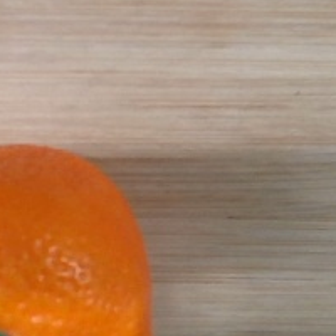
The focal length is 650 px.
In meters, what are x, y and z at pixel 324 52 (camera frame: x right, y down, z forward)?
(0.038, -0.029, 0.169)

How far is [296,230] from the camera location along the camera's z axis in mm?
179

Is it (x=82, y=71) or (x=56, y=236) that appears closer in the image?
(x=56, y=236)

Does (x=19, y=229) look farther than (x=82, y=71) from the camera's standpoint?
No

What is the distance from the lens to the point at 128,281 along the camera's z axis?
128 millimetres

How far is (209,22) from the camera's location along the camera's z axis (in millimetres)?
163

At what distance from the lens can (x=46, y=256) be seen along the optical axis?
0.118 meters

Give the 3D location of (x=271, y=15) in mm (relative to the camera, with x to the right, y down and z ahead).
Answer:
(25, -38, 165)

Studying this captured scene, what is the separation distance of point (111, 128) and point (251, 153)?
0.036 m

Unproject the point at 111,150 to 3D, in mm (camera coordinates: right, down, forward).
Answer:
(-15, -5, 168)

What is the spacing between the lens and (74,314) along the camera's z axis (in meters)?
0.119

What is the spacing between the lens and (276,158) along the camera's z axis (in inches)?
6.83

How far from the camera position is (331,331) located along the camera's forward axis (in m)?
0.187

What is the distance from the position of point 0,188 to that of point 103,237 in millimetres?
22

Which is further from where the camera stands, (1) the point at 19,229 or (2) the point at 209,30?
(2) the point at 209,30

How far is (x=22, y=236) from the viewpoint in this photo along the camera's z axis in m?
0.119

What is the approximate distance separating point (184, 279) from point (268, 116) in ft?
0.159

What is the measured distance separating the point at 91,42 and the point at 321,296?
0.092 meters

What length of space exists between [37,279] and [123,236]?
25 mm

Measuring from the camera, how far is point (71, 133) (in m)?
0.165
